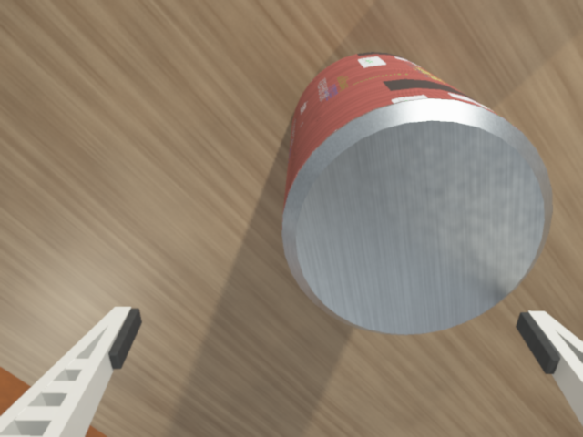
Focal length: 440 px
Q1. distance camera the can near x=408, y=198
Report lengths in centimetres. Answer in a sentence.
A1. The distance from the camera to the can near x=408, y=198 is 11.3 centimetres.

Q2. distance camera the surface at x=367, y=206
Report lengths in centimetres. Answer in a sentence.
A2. The distance from the camera to the surface at x=367, y=206 is 11.4 centimetres.

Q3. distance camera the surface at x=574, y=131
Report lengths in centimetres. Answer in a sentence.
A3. The distance from the camera to the surface at x=574, y=131 is 21.4 centimetres.

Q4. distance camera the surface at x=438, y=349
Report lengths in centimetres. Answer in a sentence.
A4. The distance from the camera to the surface at x=438, y=349 is 27.9 centimetres.

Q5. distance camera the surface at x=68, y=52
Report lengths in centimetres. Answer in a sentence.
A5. The distance from the camera to the surface at x=68, y=52 is 20.4 centimetres.

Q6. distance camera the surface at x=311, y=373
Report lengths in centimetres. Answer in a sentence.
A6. The distance from the camera to the surface at x=311, y=373 is 29.2 centimetres.

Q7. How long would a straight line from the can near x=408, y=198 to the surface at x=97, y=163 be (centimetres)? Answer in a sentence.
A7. The direct distance between the can near x=408, y=198 and the surface at x=97, y=163 works out to 17.7 centimetres.

